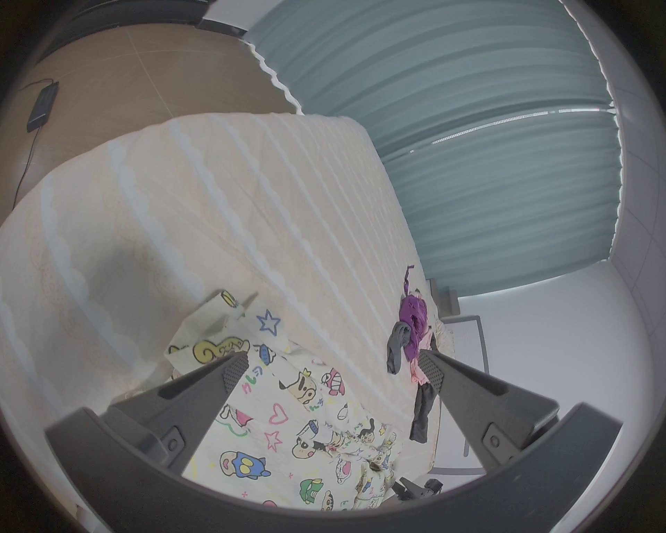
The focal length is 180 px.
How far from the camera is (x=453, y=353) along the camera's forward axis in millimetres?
1416

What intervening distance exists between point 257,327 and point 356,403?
0.234 meters

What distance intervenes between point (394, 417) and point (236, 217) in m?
0.609

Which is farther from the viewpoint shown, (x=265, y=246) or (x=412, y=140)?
(x=412, y=140)

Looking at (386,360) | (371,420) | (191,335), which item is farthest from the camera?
(386,360)

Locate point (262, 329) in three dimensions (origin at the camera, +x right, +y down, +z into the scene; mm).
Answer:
(-67, 60, 161)

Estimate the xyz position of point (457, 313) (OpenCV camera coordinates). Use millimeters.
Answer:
(1379, 521, 1719)

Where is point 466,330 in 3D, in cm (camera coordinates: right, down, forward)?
(137.7, 65.8, 153.1)

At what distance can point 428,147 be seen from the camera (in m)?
1.046

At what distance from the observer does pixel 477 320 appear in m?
1.513

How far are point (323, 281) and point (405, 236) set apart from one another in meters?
0.845

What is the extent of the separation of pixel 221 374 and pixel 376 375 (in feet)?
1.276

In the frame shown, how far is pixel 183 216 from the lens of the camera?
0.437ft

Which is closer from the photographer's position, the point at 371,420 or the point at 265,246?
the point at 265,246

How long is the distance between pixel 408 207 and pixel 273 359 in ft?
5.138

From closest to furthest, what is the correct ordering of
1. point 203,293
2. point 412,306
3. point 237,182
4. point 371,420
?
point 203,293, point 237,182, point 371,420, point 412,306

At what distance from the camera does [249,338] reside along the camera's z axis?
0.141 metres

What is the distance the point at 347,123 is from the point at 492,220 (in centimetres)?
142.3

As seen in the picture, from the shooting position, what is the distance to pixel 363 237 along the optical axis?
1.494 feet

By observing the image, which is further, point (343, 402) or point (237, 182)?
point (343, 402)

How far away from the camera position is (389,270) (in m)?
0.582

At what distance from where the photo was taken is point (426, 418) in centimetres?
53.8

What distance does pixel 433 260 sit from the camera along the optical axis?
171.0 centimetres
